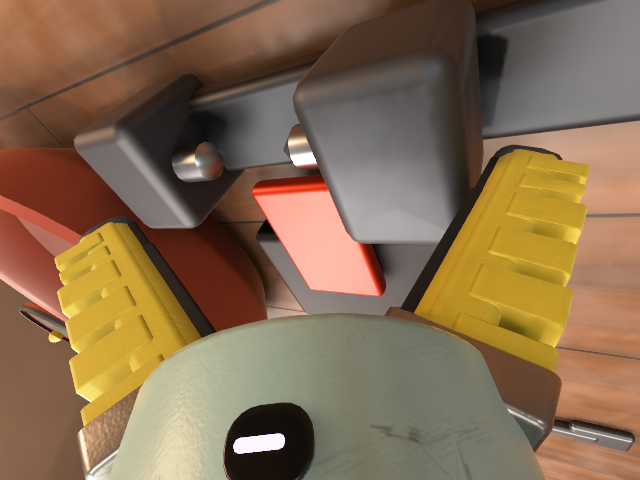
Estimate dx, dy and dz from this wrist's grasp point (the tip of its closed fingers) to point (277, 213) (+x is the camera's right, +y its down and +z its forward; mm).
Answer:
(-18, -6, 48)

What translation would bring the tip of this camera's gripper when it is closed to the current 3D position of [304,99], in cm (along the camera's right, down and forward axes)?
(-0.2, -3.4, -1.7)

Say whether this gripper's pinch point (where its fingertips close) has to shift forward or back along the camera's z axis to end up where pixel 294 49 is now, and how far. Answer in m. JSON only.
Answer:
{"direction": "forward", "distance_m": 0.054}

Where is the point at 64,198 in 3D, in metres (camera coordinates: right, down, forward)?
(-0.172, -0.028, 0.229)

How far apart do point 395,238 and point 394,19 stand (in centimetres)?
7.4

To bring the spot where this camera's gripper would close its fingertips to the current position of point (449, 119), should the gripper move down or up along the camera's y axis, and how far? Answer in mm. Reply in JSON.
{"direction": "up", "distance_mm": 25}

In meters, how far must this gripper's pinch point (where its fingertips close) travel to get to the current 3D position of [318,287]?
0.093

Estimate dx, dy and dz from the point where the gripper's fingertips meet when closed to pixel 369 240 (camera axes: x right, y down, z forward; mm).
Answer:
(22, 8, 17)

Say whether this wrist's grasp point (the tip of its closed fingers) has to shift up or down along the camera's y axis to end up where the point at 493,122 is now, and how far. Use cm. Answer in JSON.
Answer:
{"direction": "up", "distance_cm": 4.0}

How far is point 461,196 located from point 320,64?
0.198 ft

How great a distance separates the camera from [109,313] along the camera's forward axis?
7.8 centimetres

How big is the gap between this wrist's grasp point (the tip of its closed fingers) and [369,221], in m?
0.023

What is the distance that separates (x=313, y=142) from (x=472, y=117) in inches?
2.04

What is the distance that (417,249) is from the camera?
0.169 metres

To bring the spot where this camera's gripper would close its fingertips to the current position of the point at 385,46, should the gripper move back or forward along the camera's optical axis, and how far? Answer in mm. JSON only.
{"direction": "back", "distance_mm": 23}

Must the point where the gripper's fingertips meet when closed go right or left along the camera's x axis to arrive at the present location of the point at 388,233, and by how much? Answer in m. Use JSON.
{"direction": "right", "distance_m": 0.028}

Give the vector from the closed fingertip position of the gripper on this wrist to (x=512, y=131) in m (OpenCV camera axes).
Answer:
(0.081, -0.037, 0.021)

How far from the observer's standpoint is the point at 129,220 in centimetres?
11.1

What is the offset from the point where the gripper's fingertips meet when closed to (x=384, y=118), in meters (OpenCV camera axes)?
(0.021, -0.027, -0.023)

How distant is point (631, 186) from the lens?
0.161 metres
